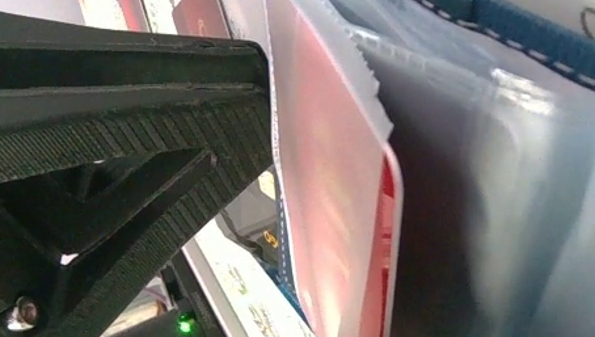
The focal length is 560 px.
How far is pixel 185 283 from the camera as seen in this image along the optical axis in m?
0.386

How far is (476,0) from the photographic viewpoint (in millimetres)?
63

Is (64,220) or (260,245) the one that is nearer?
(64,220)

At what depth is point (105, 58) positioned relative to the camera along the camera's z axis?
12.1 cm

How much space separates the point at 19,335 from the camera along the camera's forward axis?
11.8 cm

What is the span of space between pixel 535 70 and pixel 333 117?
1.13 inches

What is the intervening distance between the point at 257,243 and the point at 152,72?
94 mm

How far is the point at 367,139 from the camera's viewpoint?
6.7cm

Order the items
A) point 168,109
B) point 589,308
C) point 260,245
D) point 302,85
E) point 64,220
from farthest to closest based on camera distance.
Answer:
point 260,245
point 64,220
point 168,109
point 302,85
point 589,308

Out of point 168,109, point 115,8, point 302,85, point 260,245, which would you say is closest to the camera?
point 302,85

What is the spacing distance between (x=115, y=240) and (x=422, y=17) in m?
0.084

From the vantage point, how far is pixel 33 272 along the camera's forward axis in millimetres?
122

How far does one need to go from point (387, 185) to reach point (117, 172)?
89 mm

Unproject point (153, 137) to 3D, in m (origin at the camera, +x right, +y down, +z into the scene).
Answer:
(-0.026, -0.006, 0.109)

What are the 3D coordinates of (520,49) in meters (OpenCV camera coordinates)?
(0.024, -0.013, 0.058)

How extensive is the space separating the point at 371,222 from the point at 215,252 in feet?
0.738

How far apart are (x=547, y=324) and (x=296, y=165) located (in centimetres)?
5.2

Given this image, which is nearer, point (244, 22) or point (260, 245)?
point (244, 22)

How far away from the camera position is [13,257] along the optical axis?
0.119 metres

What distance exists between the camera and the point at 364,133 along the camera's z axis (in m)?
0.067

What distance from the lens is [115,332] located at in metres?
0.381

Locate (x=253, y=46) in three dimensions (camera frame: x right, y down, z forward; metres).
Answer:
(-0.009, -0.026, 0.124)

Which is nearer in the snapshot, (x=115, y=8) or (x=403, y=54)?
(x=403, y=54)
